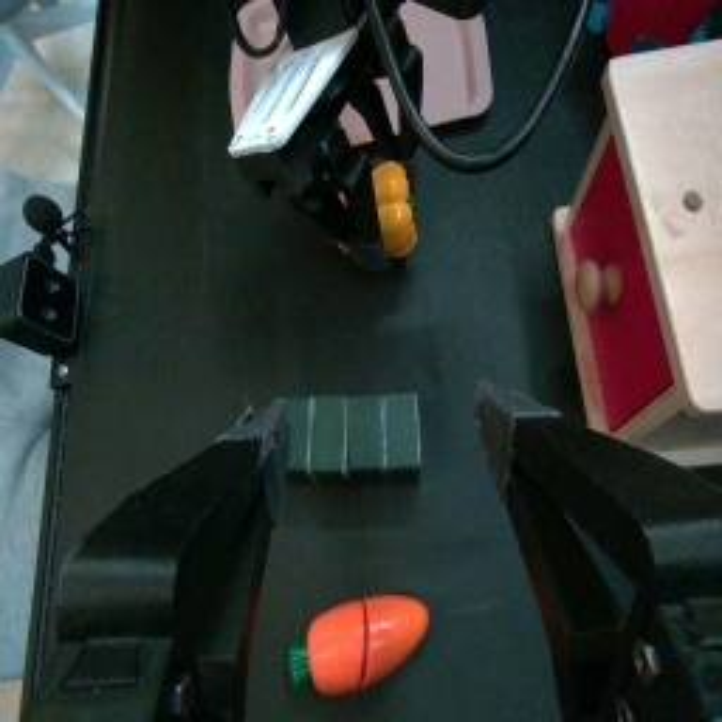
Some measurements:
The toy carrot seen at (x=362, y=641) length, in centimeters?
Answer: The object referred to as the toy carrot seen at (x=362, y=641) is roughly 7.9 centimeters long.
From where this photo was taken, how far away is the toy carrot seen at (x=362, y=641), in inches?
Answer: The toy carrot seen at (x=362, y=641) is at a depth of 9.5 inches.
